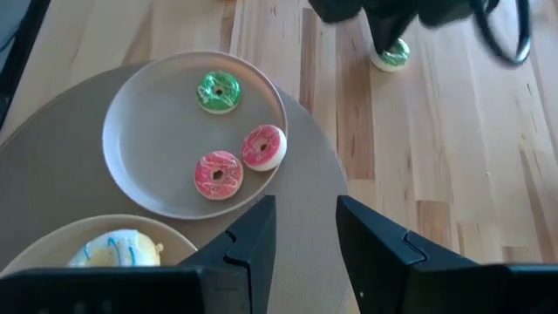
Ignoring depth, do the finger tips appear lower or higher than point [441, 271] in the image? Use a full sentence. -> The finger tips are higher in the image.
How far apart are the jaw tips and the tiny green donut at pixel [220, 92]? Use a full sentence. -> The straight-line distance between the gripper tips and the tiny green donut at pixel [220, 92] is 24.0cm.
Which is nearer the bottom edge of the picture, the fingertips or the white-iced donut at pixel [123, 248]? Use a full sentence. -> The white-iced donut at pixel [123, 248] is closer to the bottom edge than the fingertips.
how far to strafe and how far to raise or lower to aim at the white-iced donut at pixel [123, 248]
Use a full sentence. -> The horizontal and vertical correction to target the white-iced donut at pixel [123, 248] is 13.8cm to the left and 9.0cm down.
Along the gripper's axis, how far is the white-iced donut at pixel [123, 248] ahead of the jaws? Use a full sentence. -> To be level with the white-iced donut at pixel [123, 248], the gripper must still advance 8.9cm.
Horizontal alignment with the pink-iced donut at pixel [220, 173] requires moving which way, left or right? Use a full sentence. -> Compared with the jaws, the pink-iced donut at pixel [220, 173] is off to the left.
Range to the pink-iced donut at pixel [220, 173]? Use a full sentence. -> The pink-iced donut at pixel [220, 173] lies at roughly 28.8cm from the camera.
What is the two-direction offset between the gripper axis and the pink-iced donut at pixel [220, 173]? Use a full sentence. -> In the gripper frame, pointing the fingers straight at the pink-iced donut at pixel [220, 173] calls for a shift of 7.5cm to the left and 5.9cm down.
